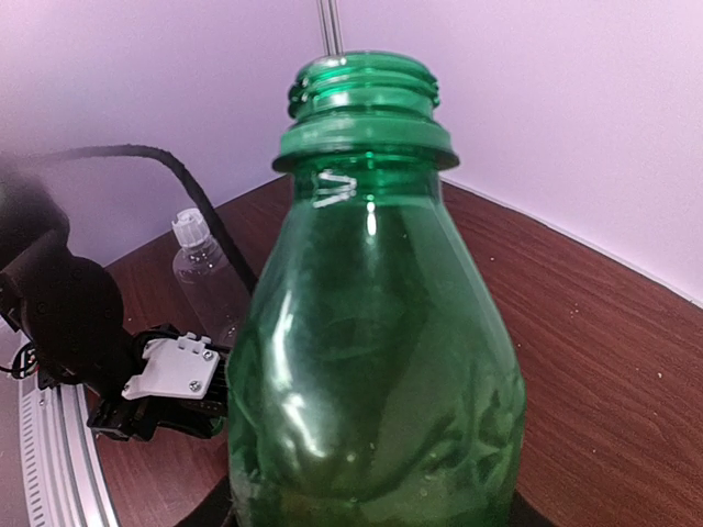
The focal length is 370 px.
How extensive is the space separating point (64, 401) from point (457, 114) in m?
0.785

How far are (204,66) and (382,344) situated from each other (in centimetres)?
76.6

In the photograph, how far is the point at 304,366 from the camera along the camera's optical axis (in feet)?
0.177

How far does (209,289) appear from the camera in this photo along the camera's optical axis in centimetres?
34.4

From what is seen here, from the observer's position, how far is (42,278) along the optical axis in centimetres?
13.8

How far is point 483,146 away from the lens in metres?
0.613

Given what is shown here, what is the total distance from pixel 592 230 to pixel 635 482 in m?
0.390

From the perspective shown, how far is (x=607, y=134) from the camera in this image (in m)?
0.423

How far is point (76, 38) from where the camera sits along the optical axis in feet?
1.441

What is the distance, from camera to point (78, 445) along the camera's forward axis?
325 mm

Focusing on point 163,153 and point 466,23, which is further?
point 163,153

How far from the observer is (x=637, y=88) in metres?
0.356

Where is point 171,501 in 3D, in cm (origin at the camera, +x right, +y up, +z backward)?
(-18.1, -23.5, -28.2)

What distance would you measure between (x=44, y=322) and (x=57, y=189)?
597mm

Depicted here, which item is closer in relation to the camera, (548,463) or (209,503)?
(209,503)

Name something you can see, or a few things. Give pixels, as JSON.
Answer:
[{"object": "wider clear bottle", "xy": [203, 275]}]

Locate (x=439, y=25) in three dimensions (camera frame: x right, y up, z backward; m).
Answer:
(0.146, 0.414, -0.554)

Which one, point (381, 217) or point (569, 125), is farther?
point (569, 125)
